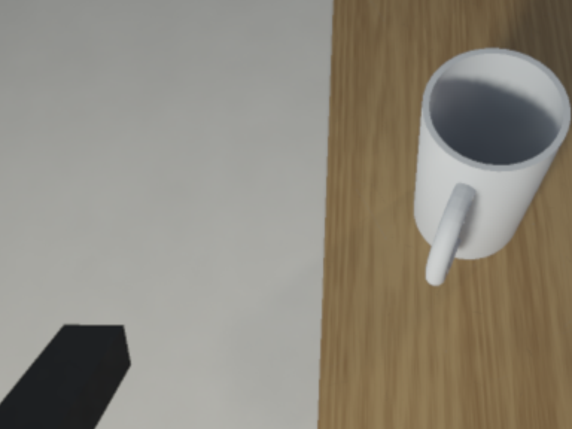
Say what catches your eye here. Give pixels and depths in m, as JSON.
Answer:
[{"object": "mug", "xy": [484, 128], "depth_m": 0.317}]

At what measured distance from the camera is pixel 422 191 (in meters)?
0.304

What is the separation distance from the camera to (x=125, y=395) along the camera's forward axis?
345 mm

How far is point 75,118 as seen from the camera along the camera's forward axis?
1.411ft

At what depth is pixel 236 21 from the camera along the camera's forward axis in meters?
0.443

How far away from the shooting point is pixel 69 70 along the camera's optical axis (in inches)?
17.66

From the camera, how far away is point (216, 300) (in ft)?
1.174

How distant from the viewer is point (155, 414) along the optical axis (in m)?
0.337

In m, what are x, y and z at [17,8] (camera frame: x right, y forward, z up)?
(-0.210, 0.483, 0.163)

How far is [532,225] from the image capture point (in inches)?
13.37
